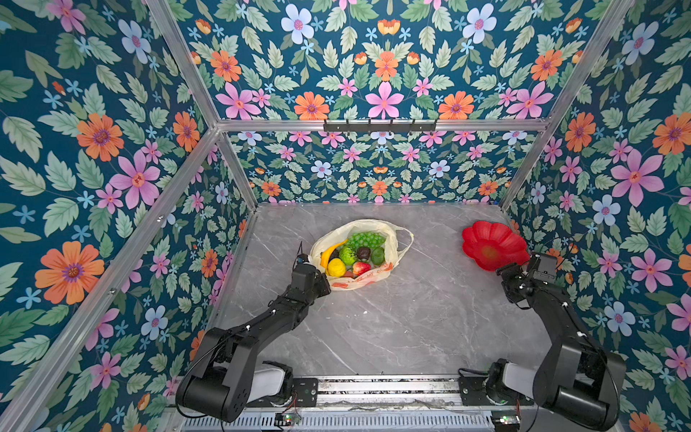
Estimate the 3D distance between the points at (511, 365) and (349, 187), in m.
0.875
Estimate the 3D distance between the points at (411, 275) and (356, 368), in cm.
37.8
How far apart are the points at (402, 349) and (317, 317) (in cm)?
30.2
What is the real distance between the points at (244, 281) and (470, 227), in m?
0.919
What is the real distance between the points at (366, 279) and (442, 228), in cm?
43.6
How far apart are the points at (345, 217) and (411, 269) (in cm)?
37.0
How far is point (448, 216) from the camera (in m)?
1.192
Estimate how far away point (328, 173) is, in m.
1.138
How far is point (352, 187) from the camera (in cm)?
120.0
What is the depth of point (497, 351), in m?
0.830
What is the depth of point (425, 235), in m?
1.134
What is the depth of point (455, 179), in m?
1.167
